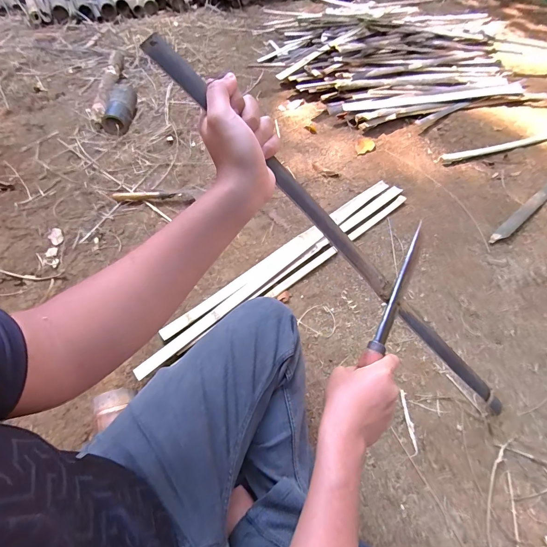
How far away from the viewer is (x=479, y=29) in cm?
186.1

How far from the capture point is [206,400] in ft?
1.657

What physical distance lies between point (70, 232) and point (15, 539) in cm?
104.7

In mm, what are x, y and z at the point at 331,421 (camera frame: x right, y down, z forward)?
(65, 167, 369)

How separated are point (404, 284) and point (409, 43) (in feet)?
5.723

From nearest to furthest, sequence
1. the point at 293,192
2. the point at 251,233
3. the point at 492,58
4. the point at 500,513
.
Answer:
the point at 293,192 < the point at 500,513 < the point at 251,233 < the point at 492,58

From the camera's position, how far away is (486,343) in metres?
0.826

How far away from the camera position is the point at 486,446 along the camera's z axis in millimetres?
700

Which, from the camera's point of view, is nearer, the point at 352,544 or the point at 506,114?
the point at 352,544

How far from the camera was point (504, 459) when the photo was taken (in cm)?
67.8

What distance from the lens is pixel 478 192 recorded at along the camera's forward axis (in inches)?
46.02

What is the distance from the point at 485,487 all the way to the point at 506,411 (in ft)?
0.568

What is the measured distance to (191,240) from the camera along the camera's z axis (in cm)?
32.3

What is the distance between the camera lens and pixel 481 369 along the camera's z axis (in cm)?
79.2

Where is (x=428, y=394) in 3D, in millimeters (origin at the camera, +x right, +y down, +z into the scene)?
(356, 279, 755)

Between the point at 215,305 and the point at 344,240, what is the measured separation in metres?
0.534

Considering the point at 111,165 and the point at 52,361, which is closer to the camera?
the point at 52,361

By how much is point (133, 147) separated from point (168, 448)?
3.957ft

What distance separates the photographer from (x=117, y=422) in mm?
528

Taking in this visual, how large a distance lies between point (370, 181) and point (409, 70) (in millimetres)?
765

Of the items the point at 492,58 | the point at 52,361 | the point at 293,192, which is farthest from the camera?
the point at 492,58

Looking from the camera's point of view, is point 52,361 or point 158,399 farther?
point 158,399

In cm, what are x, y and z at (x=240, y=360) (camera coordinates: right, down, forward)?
(-5.5, 14.5, 54.5)
